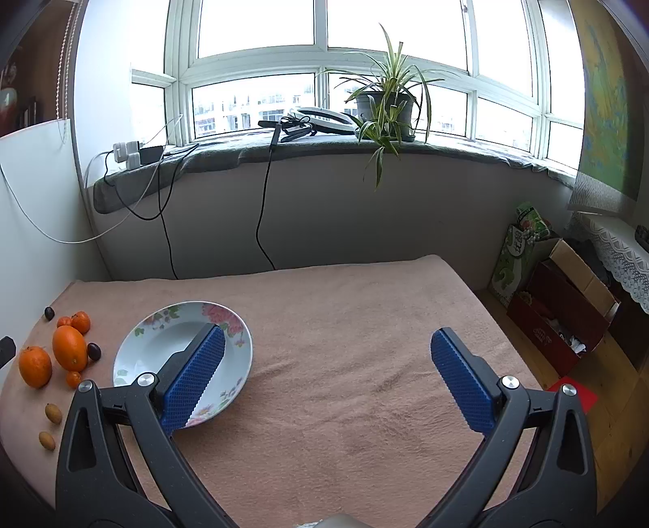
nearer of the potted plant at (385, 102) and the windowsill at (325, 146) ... The potted plant.
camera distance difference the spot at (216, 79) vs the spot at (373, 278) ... 518 mm.
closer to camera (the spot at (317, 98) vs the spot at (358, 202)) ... The spot at (358, 202).
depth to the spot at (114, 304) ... 318 mm.
